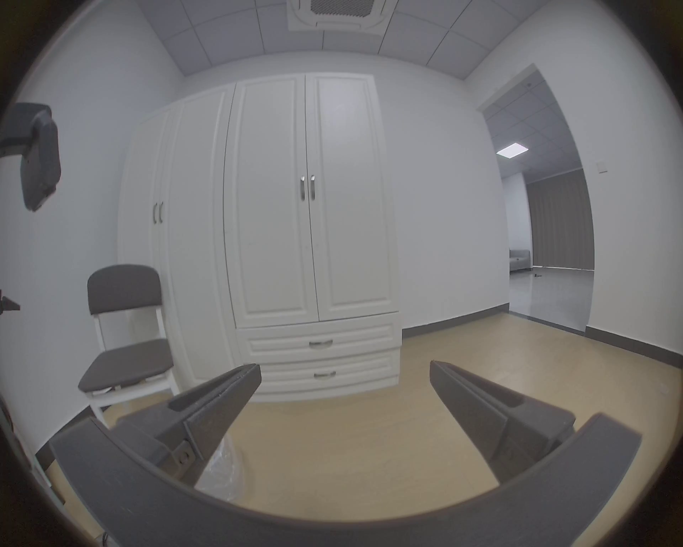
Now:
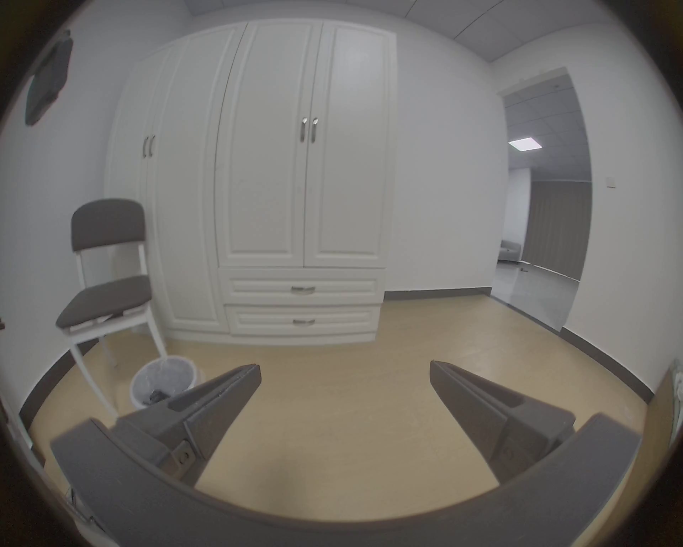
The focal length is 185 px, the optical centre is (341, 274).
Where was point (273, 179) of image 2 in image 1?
[279, 240]
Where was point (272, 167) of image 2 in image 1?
[277, 229]
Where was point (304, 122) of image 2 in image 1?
[303, 180]
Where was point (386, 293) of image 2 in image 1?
[404, 331]
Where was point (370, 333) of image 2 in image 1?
[392, 377]
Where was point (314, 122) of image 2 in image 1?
[311, 179]
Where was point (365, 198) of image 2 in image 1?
[369, 247]
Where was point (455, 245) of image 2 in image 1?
[464, 270]
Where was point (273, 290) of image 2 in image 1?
[291, 347]
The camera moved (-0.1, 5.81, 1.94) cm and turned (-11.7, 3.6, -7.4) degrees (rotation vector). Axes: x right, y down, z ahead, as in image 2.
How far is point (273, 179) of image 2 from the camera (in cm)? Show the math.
Same point in image 1: (279, 240)
Lens distortion: too large to triangulate
Estimated depth ≈ 69.2 cm
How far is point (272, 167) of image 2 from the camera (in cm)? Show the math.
Same point in image 1: (277, 229)
Lens distortion: too large to triangulate
Estimated depth ≈ 67.6 cm
